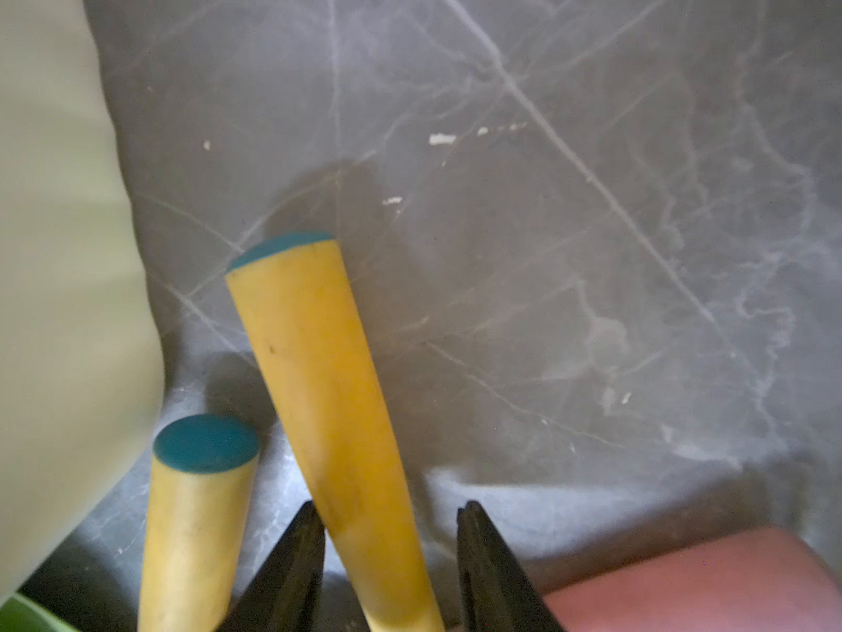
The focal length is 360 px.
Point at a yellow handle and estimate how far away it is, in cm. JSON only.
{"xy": [302, 383], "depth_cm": 7.3}
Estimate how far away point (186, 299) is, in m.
0.096
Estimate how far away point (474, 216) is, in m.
0.088
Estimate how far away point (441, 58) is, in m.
0.080
